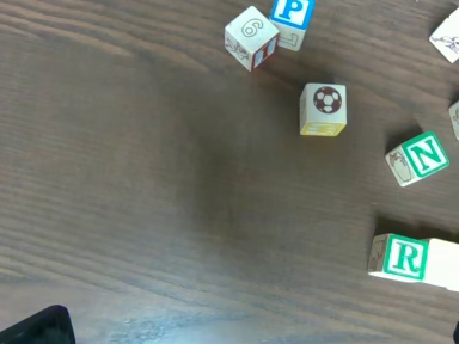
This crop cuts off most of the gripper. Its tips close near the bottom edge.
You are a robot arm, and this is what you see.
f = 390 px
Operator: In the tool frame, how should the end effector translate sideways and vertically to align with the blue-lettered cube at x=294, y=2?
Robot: Right: 2.6 cm, up: 7.2 cm.
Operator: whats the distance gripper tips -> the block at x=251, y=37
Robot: Approximately 24.4 cm.
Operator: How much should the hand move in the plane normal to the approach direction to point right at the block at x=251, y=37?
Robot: Left: 0.7 cm, up: 4.9 cm.
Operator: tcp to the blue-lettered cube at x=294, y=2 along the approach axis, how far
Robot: Approximately 26.0 cm.
